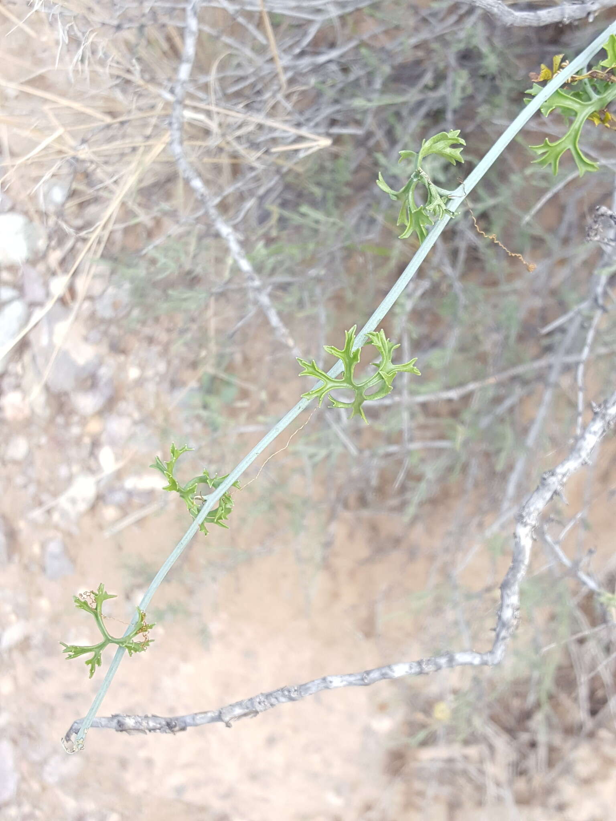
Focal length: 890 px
Operator: How far off is the small rock at 69,353 from whoever took this picture in m? Number only.
Robot: 0.625
